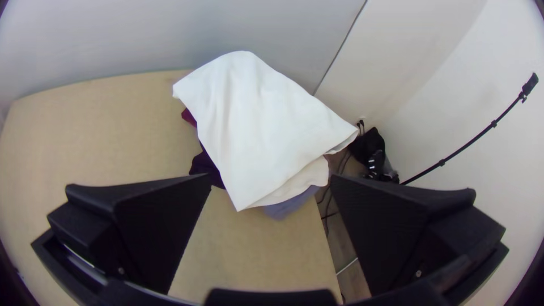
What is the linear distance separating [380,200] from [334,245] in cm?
143.9

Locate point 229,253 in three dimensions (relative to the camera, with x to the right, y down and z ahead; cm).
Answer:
(-7.8, 22.5, 29.8)

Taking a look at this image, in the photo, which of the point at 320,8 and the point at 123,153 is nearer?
the point at 123,153

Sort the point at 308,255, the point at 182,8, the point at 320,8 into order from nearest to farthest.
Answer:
the point at 308,255 → the point at 182,8 → the point at 320,8

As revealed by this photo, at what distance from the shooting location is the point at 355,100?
1052mm

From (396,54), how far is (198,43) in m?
0.879

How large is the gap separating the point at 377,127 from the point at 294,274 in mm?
1590

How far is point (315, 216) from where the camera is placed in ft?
1.238

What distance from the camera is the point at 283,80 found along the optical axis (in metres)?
0.349

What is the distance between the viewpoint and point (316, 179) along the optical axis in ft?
1.024

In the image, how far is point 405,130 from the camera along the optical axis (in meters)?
1.358

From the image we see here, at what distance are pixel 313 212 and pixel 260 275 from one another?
0.172 metres

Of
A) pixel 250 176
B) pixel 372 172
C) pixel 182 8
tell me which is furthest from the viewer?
pixel 372 172

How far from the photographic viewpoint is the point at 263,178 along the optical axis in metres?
0.289

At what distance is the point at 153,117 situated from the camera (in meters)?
0.401

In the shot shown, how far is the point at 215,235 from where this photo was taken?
309 mm

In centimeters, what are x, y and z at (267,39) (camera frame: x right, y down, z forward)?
(-1.7, -29.0, 57.8)

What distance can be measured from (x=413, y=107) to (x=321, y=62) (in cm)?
106.6

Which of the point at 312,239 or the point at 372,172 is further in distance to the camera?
the point at 372,172

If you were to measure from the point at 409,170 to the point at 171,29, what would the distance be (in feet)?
6.094

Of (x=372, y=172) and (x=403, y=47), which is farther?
(x=372, y=172)

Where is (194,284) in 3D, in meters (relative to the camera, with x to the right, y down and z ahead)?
(-0.140, 0.278, 0.245)

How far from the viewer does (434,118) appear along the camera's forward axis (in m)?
1.083
